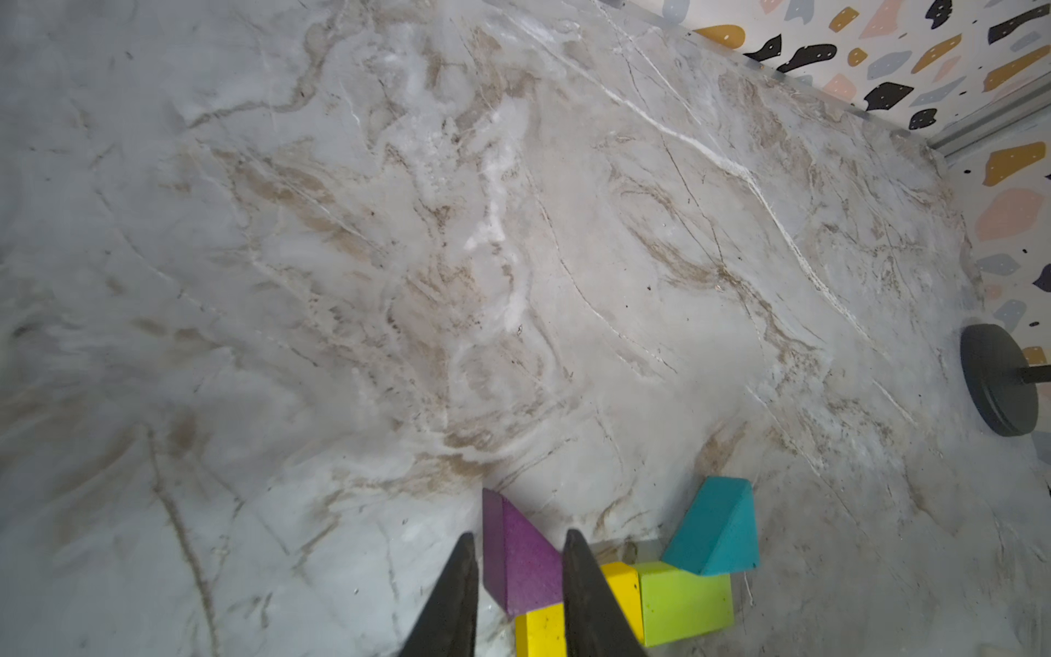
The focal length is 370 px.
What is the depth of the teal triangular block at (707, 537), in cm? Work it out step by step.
True size ≈ 4.6 cm
Edges: (703, 484), (711, 575)
Size in pixels = √((711 − 703)² + (575 − 484)²) = 91 px
Depth = focal length × true size ÷ size in pixels = 370 × 4.6 ÷ 91 = 18.7 cm
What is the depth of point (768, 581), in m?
0.230
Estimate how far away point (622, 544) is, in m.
0.197
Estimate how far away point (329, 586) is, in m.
0.145
